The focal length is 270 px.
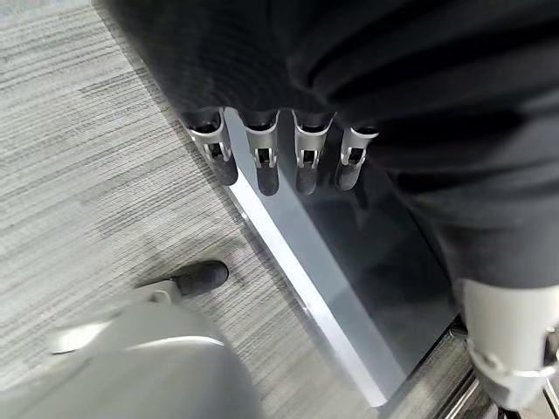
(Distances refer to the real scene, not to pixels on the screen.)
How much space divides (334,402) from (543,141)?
69.9 centimetres

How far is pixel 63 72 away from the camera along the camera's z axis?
1.640 ft

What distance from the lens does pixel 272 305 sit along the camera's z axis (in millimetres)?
585

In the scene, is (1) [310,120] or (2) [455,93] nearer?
(2) [455,93]

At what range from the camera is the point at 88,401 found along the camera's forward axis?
0.088 m

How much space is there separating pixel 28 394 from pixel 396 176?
0.144m

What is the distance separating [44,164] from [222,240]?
1.098 feet

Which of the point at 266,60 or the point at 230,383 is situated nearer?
the point at 266,60

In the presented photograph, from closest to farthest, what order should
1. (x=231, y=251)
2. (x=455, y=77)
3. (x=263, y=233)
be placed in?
(x=455, y=77) < (x=263, y=233) < (x=231, y=251)

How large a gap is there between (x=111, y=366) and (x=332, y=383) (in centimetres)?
61.0

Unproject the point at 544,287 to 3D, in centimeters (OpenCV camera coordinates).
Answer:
(6.1, 1.5, 6.4)

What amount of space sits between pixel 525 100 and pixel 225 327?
1.898ft

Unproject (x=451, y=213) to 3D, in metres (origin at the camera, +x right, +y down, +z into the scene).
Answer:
(0.039, -0.003, 0.064)

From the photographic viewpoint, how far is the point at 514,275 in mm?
65

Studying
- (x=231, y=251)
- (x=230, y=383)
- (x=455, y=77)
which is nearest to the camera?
(x=455, y=77)

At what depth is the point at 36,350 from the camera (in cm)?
46.5

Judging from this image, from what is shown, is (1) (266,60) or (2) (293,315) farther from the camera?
(2) (293,315)

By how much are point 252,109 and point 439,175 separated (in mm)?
56

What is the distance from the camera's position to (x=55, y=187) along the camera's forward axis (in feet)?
1.585

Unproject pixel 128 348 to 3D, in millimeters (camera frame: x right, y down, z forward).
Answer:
(-69, 55, 121)

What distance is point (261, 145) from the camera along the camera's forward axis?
0.487 feet

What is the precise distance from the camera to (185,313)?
16.9cm

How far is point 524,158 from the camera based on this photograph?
0.050 metres
